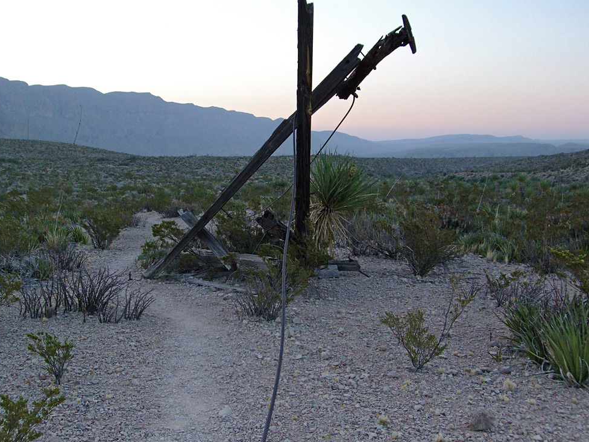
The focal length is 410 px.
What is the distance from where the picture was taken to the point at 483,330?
4.56 meters

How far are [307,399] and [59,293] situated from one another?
3312mm

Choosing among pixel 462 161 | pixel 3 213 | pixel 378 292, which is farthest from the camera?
pixel 462 161

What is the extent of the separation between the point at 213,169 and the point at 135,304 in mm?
32251

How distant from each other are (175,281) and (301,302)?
2291mm

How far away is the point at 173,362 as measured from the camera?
13.0ft

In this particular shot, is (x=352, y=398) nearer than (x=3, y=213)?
Yes

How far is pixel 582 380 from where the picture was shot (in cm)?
323

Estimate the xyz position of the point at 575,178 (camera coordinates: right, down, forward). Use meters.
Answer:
(17.53, -2.67, 25.64)

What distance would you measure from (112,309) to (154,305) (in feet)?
2.28

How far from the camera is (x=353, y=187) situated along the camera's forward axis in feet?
20.5

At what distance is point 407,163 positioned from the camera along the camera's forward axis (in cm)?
4910

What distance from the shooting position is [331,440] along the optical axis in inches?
111

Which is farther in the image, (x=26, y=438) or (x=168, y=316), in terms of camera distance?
(x=168, y=316)

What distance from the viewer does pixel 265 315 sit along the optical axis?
16.3ft

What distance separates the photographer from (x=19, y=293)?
5456mm

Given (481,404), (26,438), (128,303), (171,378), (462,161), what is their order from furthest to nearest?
1. (462,161)
2. (128,303)
3. (171,378)
4. (481,404)
5. (26,438)

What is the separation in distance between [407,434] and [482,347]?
175 cm

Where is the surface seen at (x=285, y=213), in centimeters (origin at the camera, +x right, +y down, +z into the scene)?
(-23, -19, 1002)

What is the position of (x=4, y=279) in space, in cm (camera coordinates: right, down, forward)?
(-328, 66, 453)

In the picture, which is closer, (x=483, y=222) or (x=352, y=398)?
(x=352, y=398)

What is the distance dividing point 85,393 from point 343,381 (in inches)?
84.6

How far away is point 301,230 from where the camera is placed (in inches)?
231
